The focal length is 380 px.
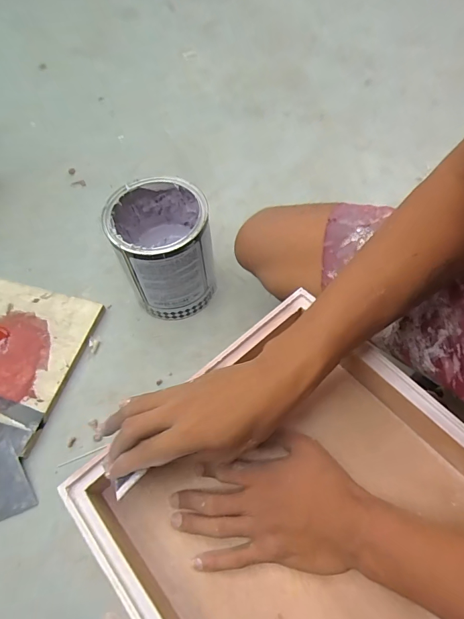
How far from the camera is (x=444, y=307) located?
0.401m

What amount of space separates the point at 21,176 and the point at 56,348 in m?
0.559

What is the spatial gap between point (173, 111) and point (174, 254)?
0.781m

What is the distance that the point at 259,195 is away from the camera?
892 mm

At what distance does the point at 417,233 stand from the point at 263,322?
17.0cm

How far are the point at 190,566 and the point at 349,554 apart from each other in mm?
142

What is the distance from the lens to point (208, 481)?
0.375 meters

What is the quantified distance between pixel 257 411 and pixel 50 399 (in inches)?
18.40

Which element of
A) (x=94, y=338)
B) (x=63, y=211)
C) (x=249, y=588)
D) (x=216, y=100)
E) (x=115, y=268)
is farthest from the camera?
(x=216, y=100)

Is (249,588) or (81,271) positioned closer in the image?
(249,588)

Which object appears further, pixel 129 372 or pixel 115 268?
pixel 115 268

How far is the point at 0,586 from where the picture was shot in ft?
1.730

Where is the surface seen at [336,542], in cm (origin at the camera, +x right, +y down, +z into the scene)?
(8.7, 19.5, 31.6)

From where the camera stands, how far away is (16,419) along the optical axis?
0.613 meters

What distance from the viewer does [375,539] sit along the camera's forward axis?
0.967 ft

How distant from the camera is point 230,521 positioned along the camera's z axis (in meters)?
0.332

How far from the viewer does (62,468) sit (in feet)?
1.936

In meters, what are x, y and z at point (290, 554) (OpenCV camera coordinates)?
(0.051, 0.211, 0.325)

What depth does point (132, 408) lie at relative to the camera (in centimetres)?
33.2

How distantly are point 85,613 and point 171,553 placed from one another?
0.291m

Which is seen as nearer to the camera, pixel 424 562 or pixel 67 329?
pixel 424 562

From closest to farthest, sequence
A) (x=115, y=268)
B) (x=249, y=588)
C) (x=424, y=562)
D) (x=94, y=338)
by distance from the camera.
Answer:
(x=424, y=562), (x=249, y=588), (x=94, y=338), (x=115, y=268)

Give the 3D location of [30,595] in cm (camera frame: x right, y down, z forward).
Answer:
(-28.1, 39.9, 52.6)
